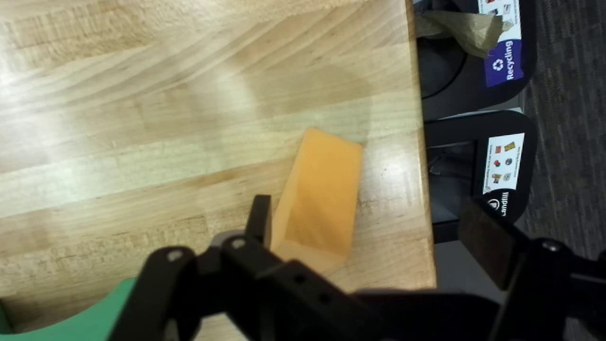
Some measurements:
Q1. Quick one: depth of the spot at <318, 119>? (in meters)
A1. Looks like 0.218 m.

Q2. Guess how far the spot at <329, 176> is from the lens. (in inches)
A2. The spot at <329, 176> sits about 7.9 in away.

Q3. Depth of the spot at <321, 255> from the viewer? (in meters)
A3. Somewhere near 0.182 m.

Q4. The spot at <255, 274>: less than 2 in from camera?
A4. no

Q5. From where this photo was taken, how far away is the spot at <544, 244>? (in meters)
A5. 0.116 m, roughly.

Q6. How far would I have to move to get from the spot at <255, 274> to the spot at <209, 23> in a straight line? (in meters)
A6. Around 0.156 m, point to point.

